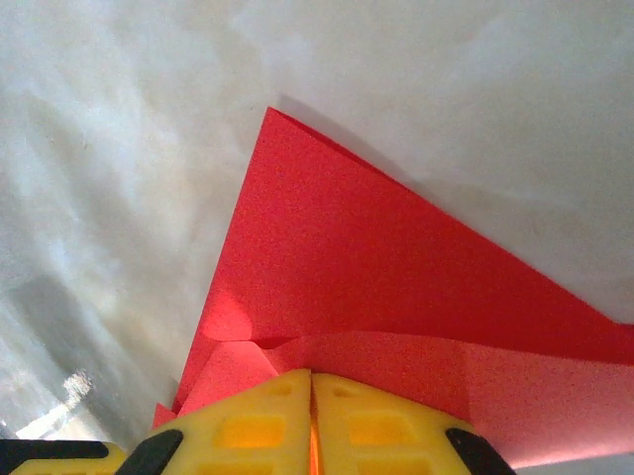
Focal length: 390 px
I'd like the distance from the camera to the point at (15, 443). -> 13.1 cm.
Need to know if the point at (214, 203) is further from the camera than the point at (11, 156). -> No.
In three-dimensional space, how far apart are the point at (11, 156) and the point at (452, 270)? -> 14.8 cm.
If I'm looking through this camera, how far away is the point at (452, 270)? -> 6.3 cm.
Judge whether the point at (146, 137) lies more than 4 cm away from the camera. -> Yes.
